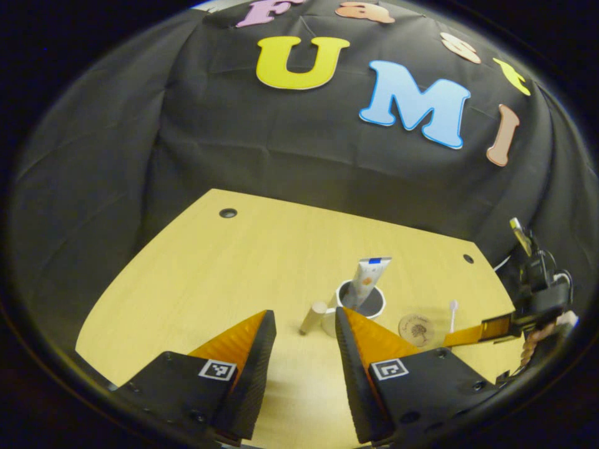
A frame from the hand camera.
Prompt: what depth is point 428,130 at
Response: The camera is 0.562 m from point 428,130.

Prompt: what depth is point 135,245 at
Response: The camera is 0.809 m from point 135,245.

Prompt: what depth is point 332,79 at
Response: The camera is 0.539 m from point 332,79.

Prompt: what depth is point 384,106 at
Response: The camera is 0.564 m from point 384,106.

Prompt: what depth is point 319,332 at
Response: The camera is 0.338 m from point 319,332.

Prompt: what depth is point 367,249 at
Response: The camera is 0.606 m from point 367,249.

